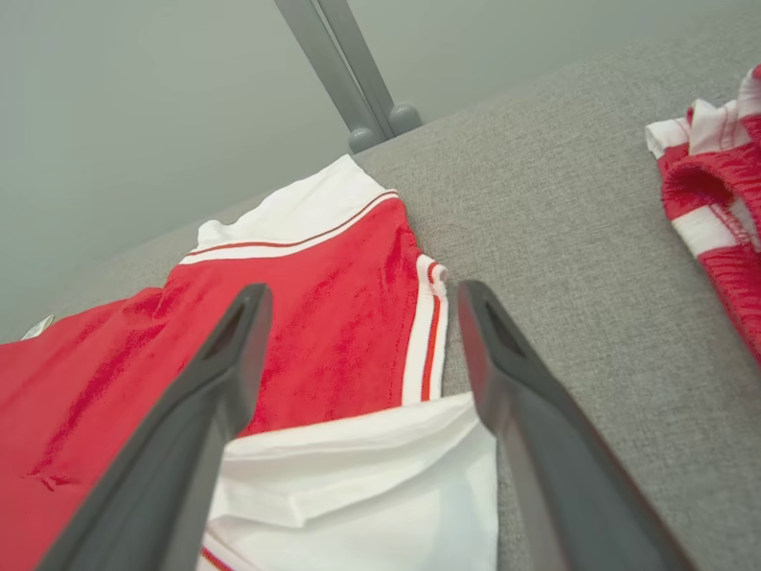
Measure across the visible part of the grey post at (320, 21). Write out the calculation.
Physical size ≈ 6.8 cm
Opposite edges: (294, 36), (349, 6)
Apparent size = √((349 - 294)² + (36 - 6)²) = 63 px
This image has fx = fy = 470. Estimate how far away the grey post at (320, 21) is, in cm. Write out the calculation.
Depth = focal length × physical size / apparent size = 470 × 6.8 / 63 = 50.7 cm
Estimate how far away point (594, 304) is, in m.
0.17
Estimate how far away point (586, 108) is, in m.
0.26
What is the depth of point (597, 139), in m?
0.23
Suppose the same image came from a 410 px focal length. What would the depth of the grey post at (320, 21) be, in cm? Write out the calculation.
Depth = focal length × physical size / apparent size = 410 × 6.8 / 63 = 44.3 cm
